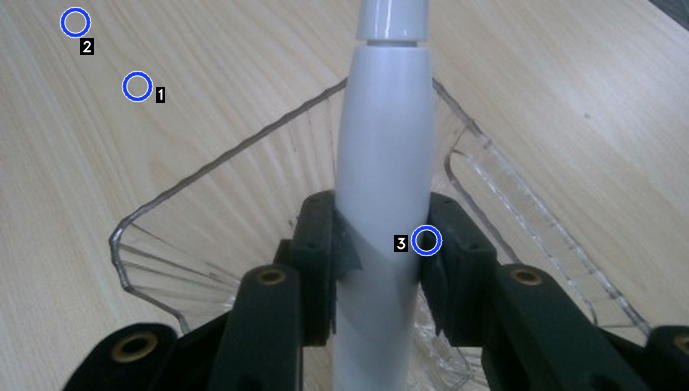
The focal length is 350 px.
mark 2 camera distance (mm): 242
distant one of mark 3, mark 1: mark 1
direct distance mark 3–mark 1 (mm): 219
